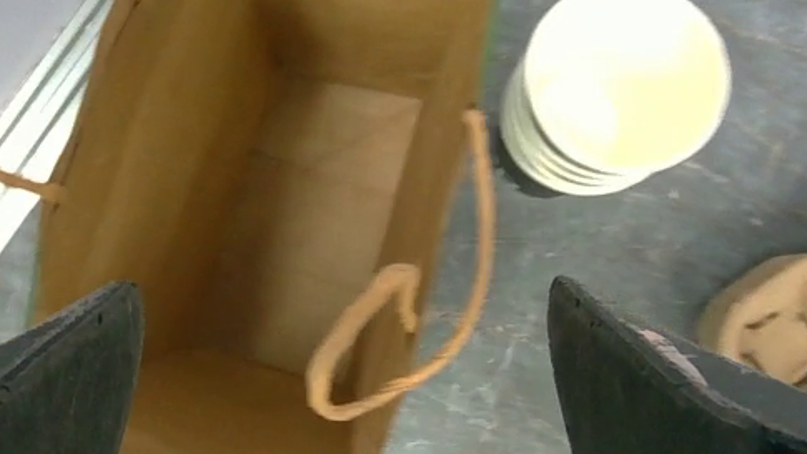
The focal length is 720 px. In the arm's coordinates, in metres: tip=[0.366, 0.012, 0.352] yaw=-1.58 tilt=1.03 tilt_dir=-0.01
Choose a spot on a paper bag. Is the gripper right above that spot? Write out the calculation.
Paper bag: pixel (248, 188)
Spot straight below the gripper: (347, 310)
Offset right in the image ≈ -0.067 m
Offset up in the image ≈ 0.081 m
Image right, in the arm's axes = (cos(yaw), sin(yaw)) = (cos(-1.58), sin(-1.58)) = (-0.009, -1.000)
Image up, in the arm's axes = (-sin(yaw), cos(yaw)) = (1.000, -0.009)
Move = offset right × image right + offset up × image up = -0.067 × (-0.009, -1.000) + 0.081 × (1.000, -0.009) = (0.082, 0.066) m
Target = tip + move = (0.366, 0.012) + (0.082, 0.066) = (0.448, 0.078) m
Length of the move = √(0.082² + 0.066²) = 0.105 m
Lined up (within 0.02 m)? 0.105 ≥ 0.02, so no
